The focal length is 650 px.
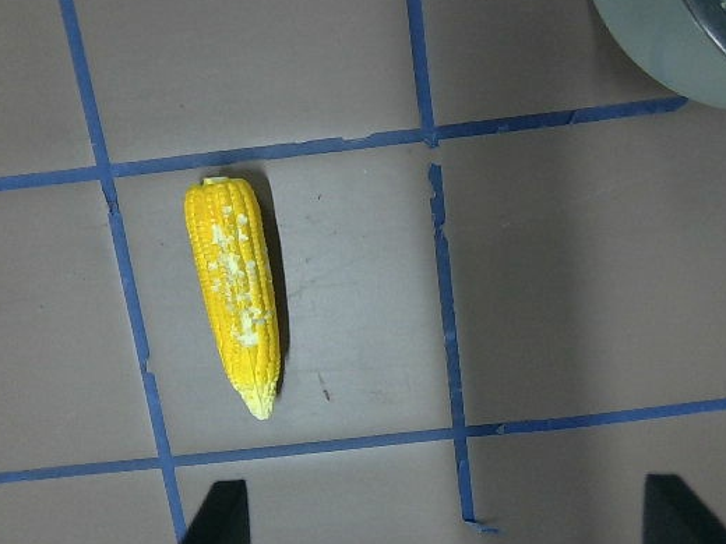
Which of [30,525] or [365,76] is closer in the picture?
[365,76]

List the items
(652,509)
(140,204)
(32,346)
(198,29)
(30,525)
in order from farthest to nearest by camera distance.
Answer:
(30,525), (32,346), (140,204), (198,29), (652,509)

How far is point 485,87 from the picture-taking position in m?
0.450

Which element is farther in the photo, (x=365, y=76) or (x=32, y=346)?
(x=32, y=346)

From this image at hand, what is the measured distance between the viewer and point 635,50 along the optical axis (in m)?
0.363

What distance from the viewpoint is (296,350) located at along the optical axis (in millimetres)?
507

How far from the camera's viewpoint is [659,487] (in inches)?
5.31

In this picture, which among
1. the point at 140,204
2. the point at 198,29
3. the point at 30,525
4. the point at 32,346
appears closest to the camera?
the point at 198,29

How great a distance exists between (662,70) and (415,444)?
32.8cm

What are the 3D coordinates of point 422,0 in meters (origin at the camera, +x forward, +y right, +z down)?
(0.437, 0.040, -0.185)

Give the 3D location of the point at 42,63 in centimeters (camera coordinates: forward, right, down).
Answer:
(46.1, -22.4, -14.7)

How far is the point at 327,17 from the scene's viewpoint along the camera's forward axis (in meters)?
0.443

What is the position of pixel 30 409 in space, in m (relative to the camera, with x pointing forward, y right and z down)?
(0.530, -0.266, 0.110)

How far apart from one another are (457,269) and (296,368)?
0.148 m

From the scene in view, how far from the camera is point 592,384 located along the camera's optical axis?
50.2cm

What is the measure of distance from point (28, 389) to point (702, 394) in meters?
0.532

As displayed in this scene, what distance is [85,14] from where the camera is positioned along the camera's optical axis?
451mm

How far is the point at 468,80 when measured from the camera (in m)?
0.449

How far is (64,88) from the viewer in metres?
0.464

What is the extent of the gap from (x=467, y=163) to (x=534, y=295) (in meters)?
0.112

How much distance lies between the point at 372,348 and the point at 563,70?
0.247m

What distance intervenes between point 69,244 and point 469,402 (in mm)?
329

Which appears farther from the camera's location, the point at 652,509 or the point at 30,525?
the point at 30,525
